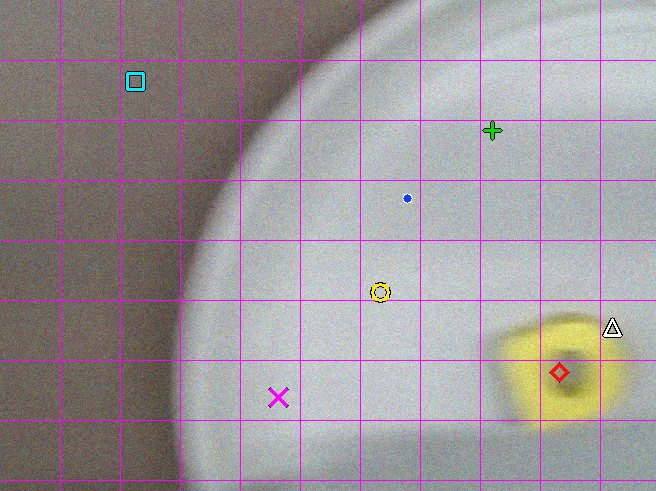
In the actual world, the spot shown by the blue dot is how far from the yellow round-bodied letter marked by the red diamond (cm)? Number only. 5.4
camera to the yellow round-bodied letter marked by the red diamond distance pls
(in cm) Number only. 22.0
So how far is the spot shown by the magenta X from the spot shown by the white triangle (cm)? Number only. 7.8
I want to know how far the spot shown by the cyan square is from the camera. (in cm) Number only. 21.6
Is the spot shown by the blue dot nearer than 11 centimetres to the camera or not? No
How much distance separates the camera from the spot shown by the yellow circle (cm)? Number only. 21.8
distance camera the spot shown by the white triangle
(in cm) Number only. 21.8
